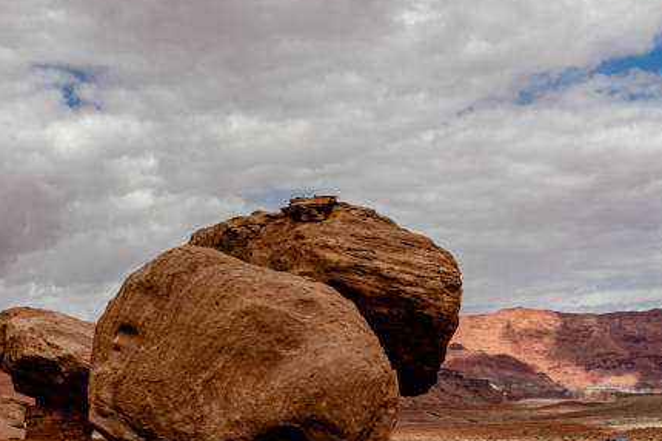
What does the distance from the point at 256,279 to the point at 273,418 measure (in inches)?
106

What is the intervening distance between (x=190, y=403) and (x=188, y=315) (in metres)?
1.61

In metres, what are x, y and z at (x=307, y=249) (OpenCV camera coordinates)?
(-0.54, 0.65, 15.86)

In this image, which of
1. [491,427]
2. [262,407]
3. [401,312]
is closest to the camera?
[262,407]

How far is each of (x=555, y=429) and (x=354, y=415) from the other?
220ft

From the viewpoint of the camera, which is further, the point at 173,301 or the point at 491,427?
the point at 491,427

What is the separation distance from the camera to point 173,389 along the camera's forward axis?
1261 centimetres

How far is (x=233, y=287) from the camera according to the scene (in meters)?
13.1

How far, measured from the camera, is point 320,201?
17290 millimetres

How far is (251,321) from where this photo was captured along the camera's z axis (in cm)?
1260

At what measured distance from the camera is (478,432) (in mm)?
75057

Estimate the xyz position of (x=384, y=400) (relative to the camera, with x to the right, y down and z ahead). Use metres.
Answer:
(0.94, 3.22, 12.74)

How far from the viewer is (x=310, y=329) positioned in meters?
12.7

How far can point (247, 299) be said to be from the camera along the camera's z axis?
12.8 m

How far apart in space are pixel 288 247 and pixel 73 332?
16.8m

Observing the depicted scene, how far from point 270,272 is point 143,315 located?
2609 millimetres

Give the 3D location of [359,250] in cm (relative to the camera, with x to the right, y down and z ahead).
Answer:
(64, 69, 1605)

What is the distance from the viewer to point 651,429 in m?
67.7

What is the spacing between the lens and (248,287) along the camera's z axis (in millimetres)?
13121

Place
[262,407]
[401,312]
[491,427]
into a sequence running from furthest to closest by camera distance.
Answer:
[491,427] → [401,312] → [262,407]

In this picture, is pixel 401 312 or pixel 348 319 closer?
pixel 348 319

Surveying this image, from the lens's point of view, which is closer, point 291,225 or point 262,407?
point 262,407

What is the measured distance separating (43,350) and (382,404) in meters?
19.2
